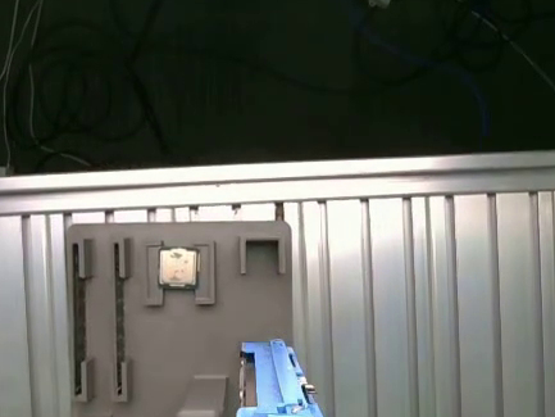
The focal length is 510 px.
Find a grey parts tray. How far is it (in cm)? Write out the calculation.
Location: (167, 298)
Opposite edges: (72, 343), (290, 339)
Size in pixels = √((290 − 72)² + (343 − 339)²) = 218 px
Physical size ≈ 19.8 cm
Depth = focal length × physical size / size in pixels = 510 × 19.8 / 218 = 46.3 cm
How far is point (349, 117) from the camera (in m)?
1.32
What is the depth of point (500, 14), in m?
1.31
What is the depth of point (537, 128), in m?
1.32
